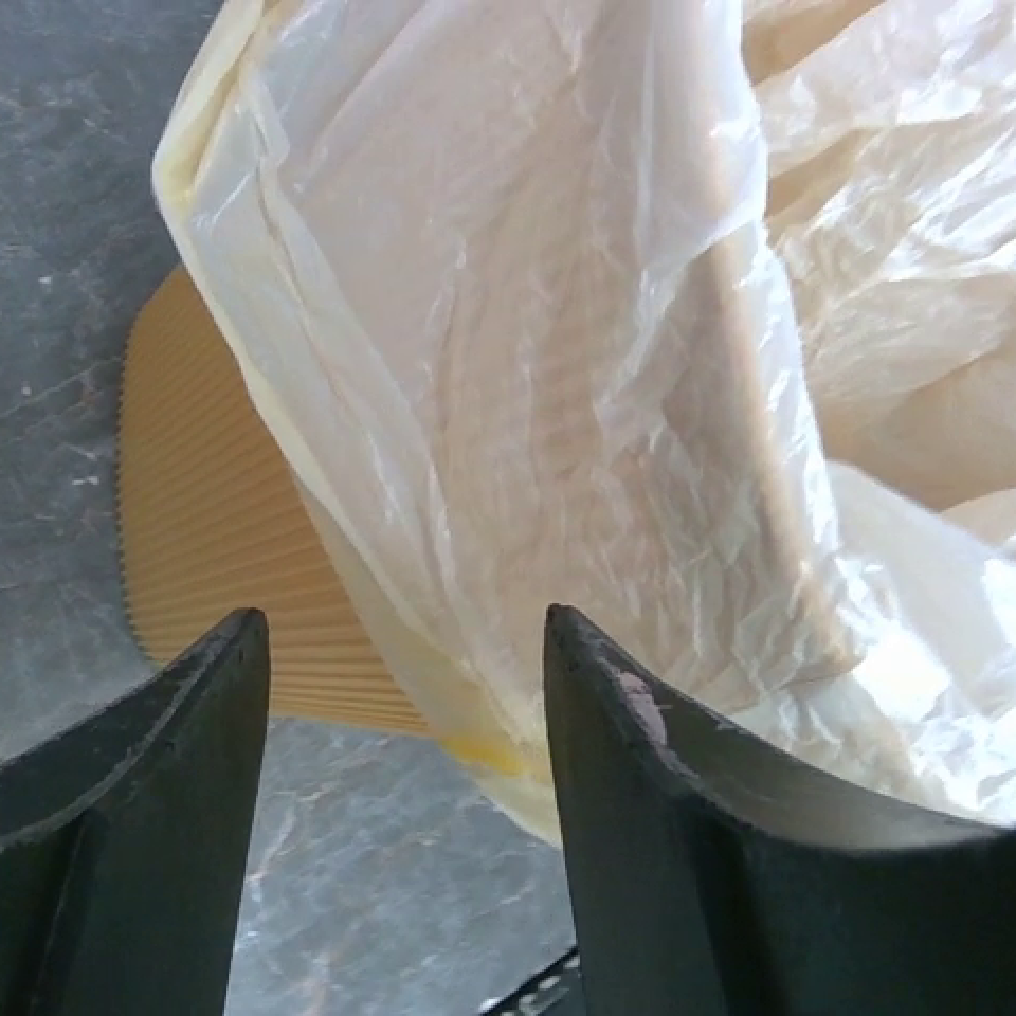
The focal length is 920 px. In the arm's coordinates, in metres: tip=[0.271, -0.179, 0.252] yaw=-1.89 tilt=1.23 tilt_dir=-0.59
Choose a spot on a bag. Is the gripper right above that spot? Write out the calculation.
Bag: pixel (701, 284)
Where the gripper would land: (22, 697)
Offset right in the picture ≈ 0.008 m
Offset up in the picture ≈ 0.040 m
Picture right, in the arm's axes = (cos(yaw), sin(yaw)) = (cos(-1.89), sin(-1.89)) = (-0.314, -0.949)
Picture up, in the arm's axes = (-sin(yaw), cos(yaw)) = (0.949, -0.314)
Move = offset right · picture right + offset up · picture up = 0.008 · (-0.314, -0.949) + 0.040 · (0.949, -0.314) = (0.035, -0.020) m
New position = tip + move = (0.271, -0.179) + (0.035, -0.020) = (0.306, -0.199) m
Length of the move = √(0.035² + (-0.020)²) = 0.040 m
Lined up (within 0.02 m)? 0.040 ≥ 0.02, so no
